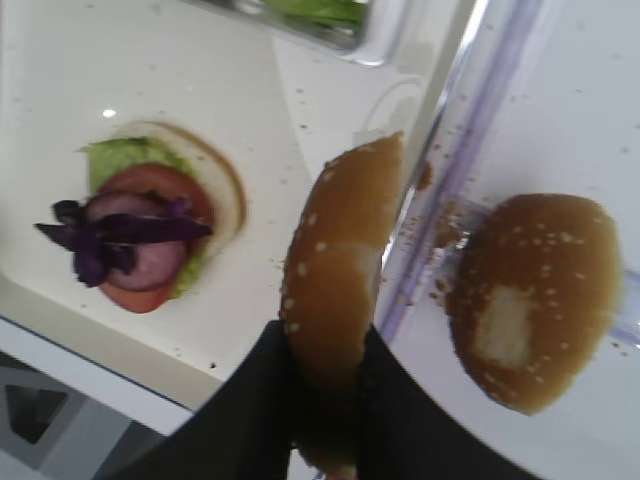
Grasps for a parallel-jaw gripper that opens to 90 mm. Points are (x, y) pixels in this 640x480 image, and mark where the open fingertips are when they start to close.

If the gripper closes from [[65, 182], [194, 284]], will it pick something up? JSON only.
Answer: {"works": true}

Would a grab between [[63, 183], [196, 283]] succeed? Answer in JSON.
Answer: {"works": true}

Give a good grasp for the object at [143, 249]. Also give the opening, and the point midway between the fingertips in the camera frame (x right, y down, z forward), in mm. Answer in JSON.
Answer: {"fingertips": [[71, 169], [200, 276]], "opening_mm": 89, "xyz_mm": [-100, -1, 263]}

